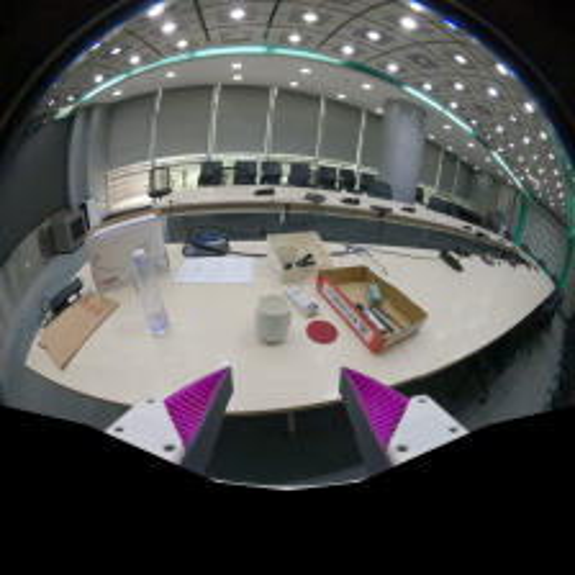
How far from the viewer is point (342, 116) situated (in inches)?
186.38

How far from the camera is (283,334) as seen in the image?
55.8 cm

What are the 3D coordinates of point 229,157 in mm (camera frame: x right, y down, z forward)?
(-1416, -3074, 4604)

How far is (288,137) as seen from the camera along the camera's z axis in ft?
15.64

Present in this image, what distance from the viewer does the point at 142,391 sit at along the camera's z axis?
0.38 m

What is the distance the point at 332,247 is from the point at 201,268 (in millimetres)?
657

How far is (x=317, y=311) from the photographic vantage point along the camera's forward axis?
671 millimetres

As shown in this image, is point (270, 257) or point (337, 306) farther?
point (270, 257)

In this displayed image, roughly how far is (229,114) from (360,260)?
5171 mm

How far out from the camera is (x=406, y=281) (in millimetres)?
934

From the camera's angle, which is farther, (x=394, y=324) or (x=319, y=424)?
(x=319, y=424)

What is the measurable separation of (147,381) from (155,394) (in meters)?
0.04

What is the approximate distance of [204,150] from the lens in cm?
424.8

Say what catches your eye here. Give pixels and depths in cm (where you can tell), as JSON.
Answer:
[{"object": "pale table", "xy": [245, 386], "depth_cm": 45.1}, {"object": "small white cup", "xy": [273, 319], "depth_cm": 52.2}, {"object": "flat red disc", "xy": [322, 332], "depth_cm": 61.7}, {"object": "shallow cardboard box", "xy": [376, 309], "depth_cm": 72.4}, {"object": "clear plastic bottle", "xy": [152, 291]}, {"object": "brown paper bag", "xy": [75, 327]}]

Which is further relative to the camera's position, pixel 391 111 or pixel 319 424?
pixel 391 111

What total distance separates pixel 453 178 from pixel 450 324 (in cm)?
970.8

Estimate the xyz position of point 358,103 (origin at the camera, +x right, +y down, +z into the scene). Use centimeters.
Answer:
(186.6, -491.5, 425.8)

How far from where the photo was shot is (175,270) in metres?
0.81
